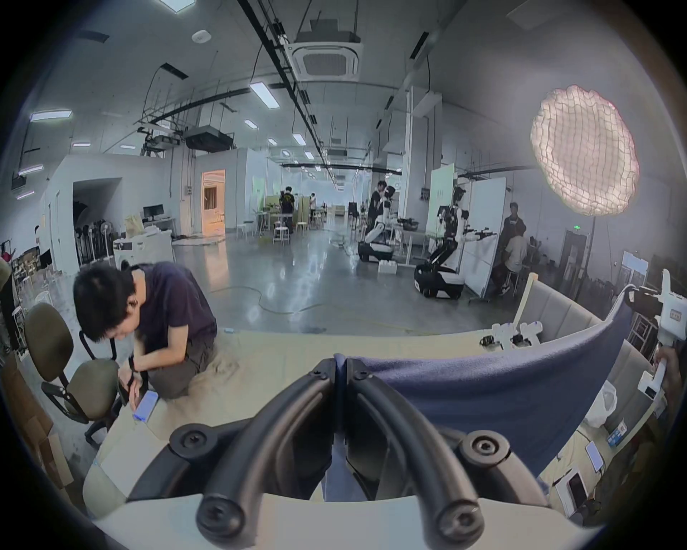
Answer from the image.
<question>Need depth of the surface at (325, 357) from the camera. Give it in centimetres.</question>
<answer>83.2 cm, roughly.</answer>
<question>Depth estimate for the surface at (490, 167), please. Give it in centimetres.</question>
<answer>The camera is 568.7 cm from the surface at (490, 167).</answer>
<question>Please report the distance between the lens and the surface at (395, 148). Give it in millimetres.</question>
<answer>I'd say 5881 mm.</answer>
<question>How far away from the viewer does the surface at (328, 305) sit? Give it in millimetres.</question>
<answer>I'd say 2256 mm.</answer>
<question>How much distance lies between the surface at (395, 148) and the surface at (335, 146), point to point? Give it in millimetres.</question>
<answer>Roughly 2298 mm.</answer>
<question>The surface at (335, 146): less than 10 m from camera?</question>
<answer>yes</answer>
